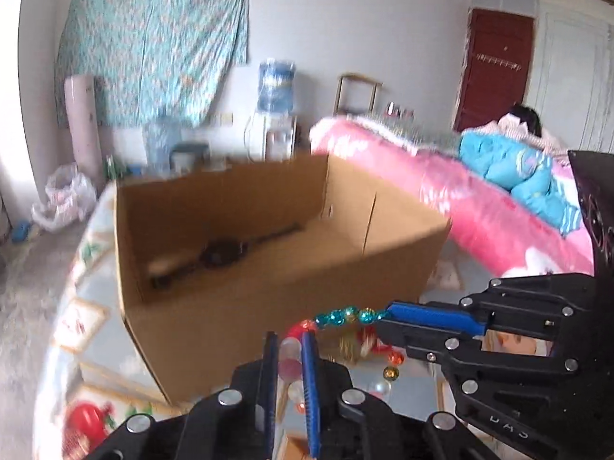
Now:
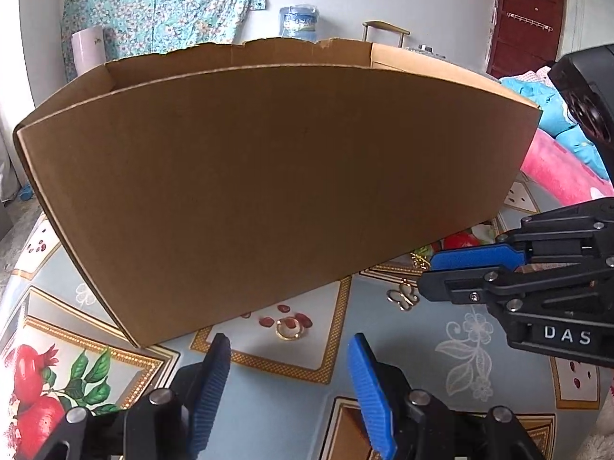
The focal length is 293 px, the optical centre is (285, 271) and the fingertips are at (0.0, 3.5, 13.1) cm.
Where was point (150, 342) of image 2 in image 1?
[178, 400]
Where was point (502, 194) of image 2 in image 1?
[424, 280]
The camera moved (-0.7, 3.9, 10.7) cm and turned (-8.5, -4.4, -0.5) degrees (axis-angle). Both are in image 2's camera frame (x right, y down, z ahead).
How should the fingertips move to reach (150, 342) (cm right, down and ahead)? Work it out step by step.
In image 1: (178, 400)
Lens distortion: too large to triangulate
Depth ≈ 13.0 cm
Right of the camera ≈ -6.6 cm
Down from the camera ≈ 3.5 cm
From the fingertips = (right, down, depth) - fingertips = (-6.6, 3.5, 13.0) - (0.0, 3.5, 13.1) = (-6.6, 0.0, -0.1) cm
Between the fingers? no
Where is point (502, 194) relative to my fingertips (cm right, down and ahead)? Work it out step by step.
In image 1: (424, 280)
Lens distortion: too large to triangulate
Depth ≈ 19.0 cm
Right of the camera ≈ 18.3 cm
Down from the camera ≈ -6.5 cm
From the fingertips = (right, down, depth) - fingertips = (18.3, -6.5, 19.0) - (0.0, 3.5, 13.1) = (18.3, -10.0, 5.9) cm
Between the fingers? no
